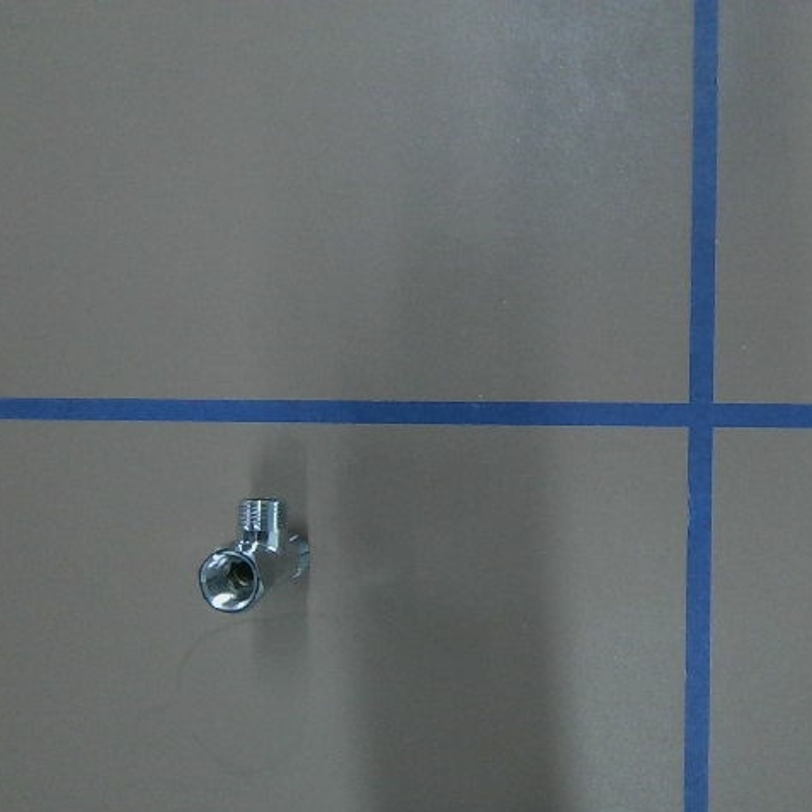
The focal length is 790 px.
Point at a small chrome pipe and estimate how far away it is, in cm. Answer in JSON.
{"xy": [264, 557], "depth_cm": 31.1}
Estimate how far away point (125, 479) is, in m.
0.361
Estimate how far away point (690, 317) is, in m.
0.336
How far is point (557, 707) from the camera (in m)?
0.340
